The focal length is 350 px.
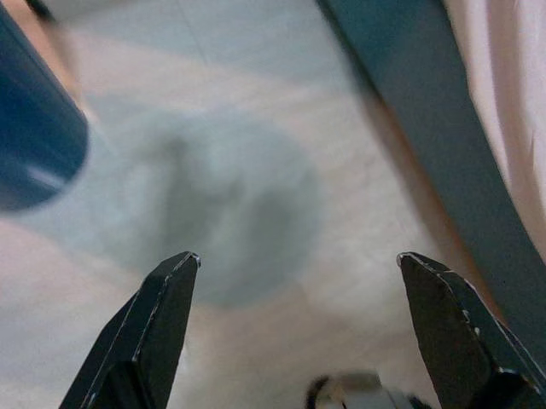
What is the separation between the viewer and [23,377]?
1.689 feet

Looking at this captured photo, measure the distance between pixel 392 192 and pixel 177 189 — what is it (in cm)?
36.4

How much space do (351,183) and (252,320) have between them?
0.280 m

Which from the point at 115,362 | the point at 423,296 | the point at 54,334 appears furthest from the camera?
the point at 54,334

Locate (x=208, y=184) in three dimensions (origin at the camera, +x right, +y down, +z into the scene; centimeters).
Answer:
(-11.1, -3.0, 59.0)

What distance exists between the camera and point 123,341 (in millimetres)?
70

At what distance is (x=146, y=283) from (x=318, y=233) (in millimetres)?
502

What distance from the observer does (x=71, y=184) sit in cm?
57.2

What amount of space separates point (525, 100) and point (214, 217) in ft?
1.434

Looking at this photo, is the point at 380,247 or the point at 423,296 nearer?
the point at 423,296

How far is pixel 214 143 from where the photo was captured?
23.88 inches

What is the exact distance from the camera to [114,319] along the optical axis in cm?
7.6

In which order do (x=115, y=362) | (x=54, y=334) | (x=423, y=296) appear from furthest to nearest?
(x=54, y=334)
(x=423, y=296)
(x=115, y=362)

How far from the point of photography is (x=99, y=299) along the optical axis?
1.780ft

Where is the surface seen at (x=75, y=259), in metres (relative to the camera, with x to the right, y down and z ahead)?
(-0.317, 0.091, 0.555)

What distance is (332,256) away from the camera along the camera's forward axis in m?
0.564

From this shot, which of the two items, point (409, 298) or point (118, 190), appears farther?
point (118, 190)

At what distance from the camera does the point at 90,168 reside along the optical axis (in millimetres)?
589

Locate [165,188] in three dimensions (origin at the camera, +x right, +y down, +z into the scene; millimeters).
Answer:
(-183, -23, 586)

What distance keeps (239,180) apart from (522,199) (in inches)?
15.64

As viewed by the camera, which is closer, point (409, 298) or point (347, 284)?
point (409, 298)

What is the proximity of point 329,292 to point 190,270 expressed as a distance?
473 millimetres

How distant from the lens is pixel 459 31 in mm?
393
